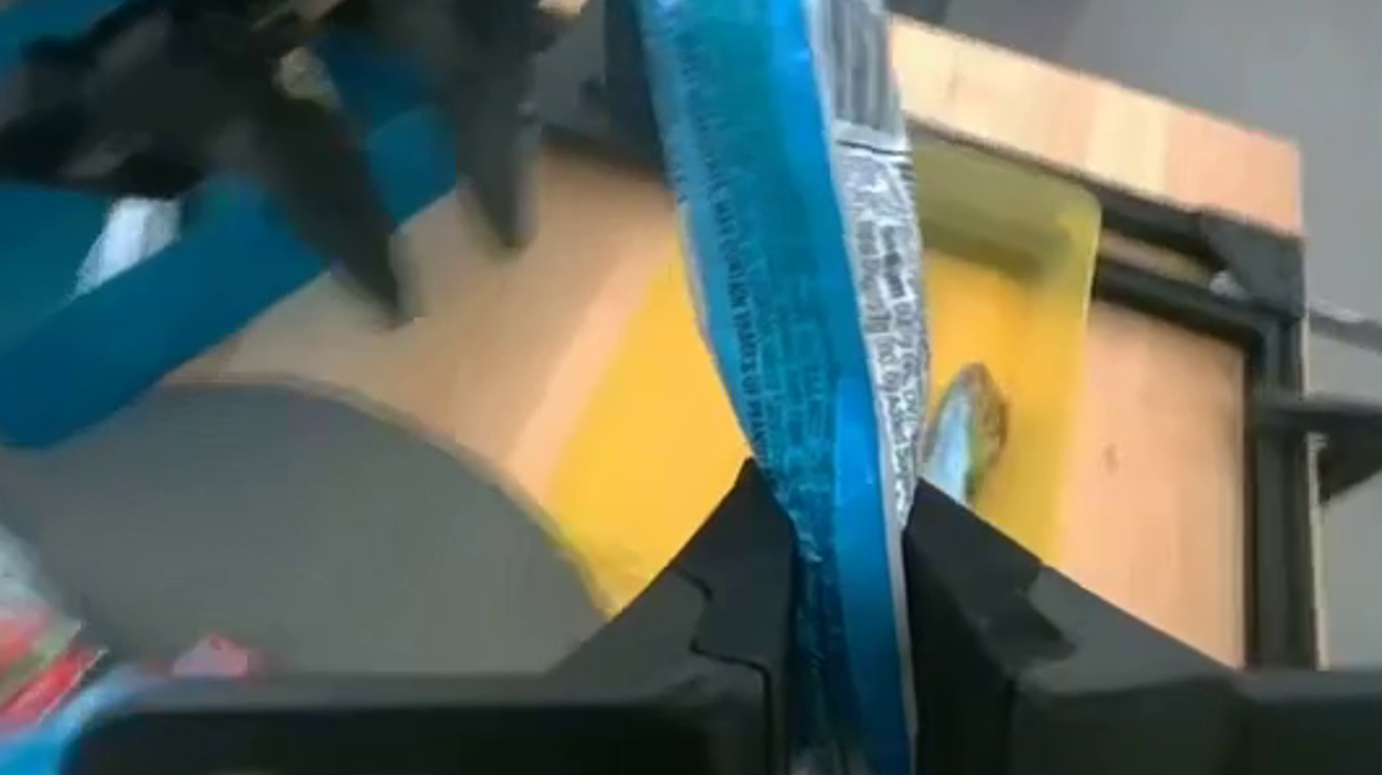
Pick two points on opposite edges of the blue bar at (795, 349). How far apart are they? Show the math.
True size ≈ 2.3 cm
Opposite edges: (716, 362), (924, 328)
Size in the image = √((924 − 716)² + (362 − 328)²) = 211 px
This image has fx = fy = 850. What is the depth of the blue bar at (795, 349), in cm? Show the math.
Depth = focal length × true size / size in the image = 850 × 2.3 / 211 = 9.3 cm
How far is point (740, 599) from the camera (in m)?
0.069
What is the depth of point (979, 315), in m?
0.449
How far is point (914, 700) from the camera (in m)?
0.082
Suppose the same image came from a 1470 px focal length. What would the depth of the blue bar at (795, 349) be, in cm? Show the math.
Depth = focal length × true size / size in the image = 1470 × 2.3 / 211 = 16.0 cm
